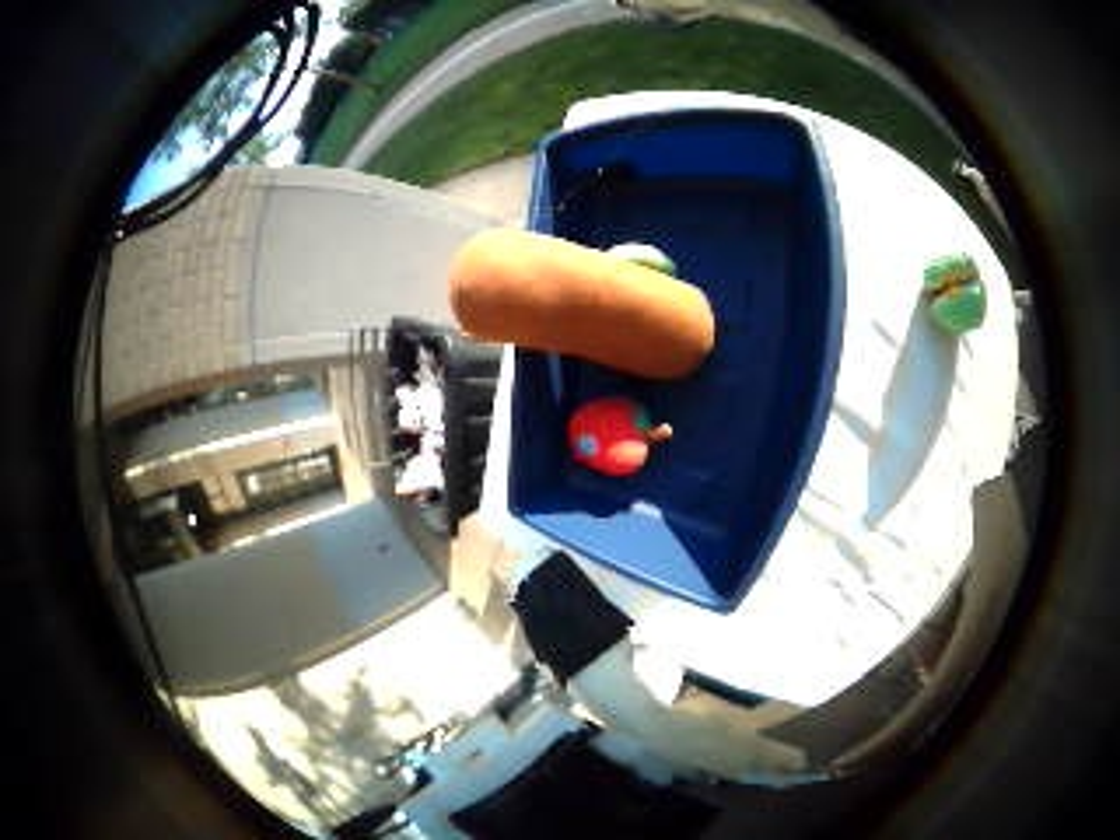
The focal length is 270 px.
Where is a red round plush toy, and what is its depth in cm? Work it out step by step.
Pixel: (610, 435)
Endpoints: (579, 406), (645, 463)
Apparent size = sqrt((645 - 579)^2 + (463 - 406)^2) = 87 px
Real size: about 7.9 cm
Depth = focal length * real size / apparent size = 270 * 7.9 / 87 = 24.5 cm
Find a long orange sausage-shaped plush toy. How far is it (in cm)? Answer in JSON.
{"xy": [586, 302], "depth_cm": 14.9}
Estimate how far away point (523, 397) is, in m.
0.250
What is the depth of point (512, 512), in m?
0.274
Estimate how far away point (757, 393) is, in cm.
20.4
